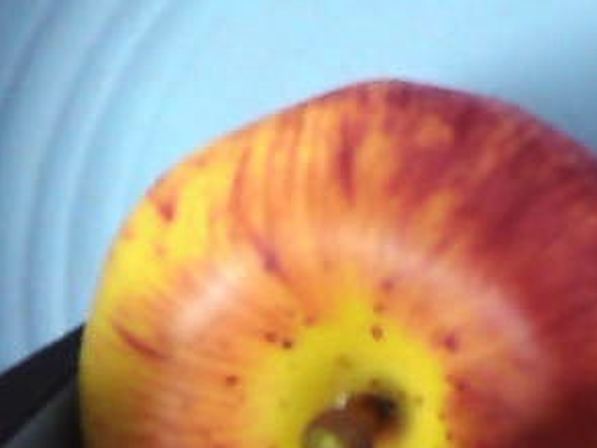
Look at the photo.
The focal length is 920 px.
In the real scene, the spot at column 424, row 25 and the spot at column 300, row 80 are separated by 24 millimeters, point to point.
From the lens, the spot at column 312, row 247 is about 86 millimeters away.
Between the spot at column 23, row 245 and the spot at column 333, row 147, the distance is 89 millimeters.
